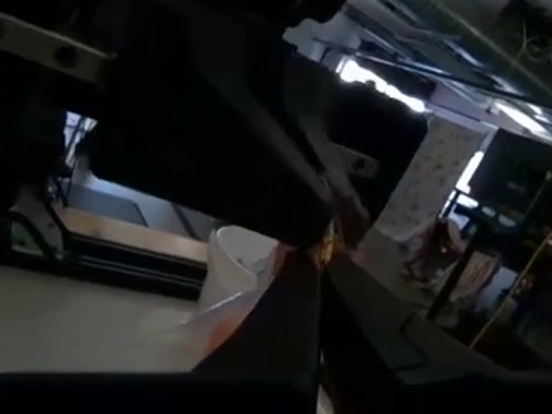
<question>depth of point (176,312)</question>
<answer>54 cm</answer>
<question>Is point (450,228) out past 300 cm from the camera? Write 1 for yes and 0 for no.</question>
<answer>1</answer>
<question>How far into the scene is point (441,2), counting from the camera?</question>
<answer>475 cm</answer>
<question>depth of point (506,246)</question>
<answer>291 cm</answer>
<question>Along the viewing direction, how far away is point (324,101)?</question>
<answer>18 cm</answer>
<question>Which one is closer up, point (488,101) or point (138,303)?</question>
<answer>point (138,303)</answer>
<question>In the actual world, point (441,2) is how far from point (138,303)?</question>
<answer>507 cm</answer>
